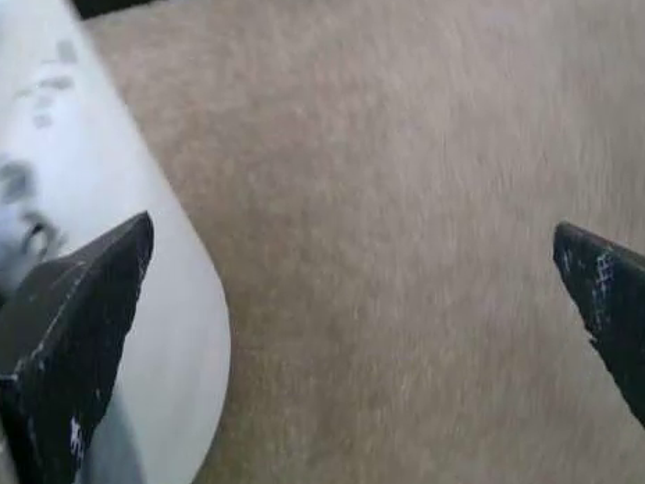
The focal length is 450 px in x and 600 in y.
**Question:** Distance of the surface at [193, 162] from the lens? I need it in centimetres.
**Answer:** 42.8

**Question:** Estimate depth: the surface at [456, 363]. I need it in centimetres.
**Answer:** 31.3

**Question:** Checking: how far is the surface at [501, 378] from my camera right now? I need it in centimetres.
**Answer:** 30.5

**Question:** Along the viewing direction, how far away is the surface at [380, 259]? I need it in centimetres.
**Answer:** 35.1

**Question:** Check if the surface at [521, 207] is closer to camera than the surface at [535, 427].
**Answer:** no

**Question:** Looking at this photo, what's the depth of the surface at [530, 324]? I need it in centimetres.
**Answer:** 31.3

